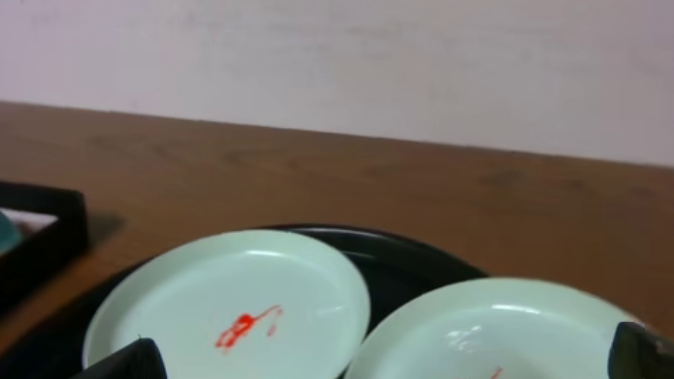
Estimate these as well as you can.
Estimate the distance from the camera to point (x=170, y=365).
Answer: 29.3 centimetres.
closest to cam between point (x=145, y=356) and point (x=184, y=304)?
Answer: Point (x=145, y=356), it seems.
Tell me how far into the scene point (x=410, y=321) sits, measured from the camera.
Answer: 29.1 centimetres or so.
For this image, determine the depth of point (x=301, y=117).
Answer: 62.9 centimetres from the camera.
Let me check the distance from point (x=301, y=117) to point (x=410, y=321).
Answer: Somewhere around 39.6 centimetres.
What's nearer the camera in this picture, point (x=251, y=52) or point (x=514, y=4)?
Answer: That's point (x=514, y=4).
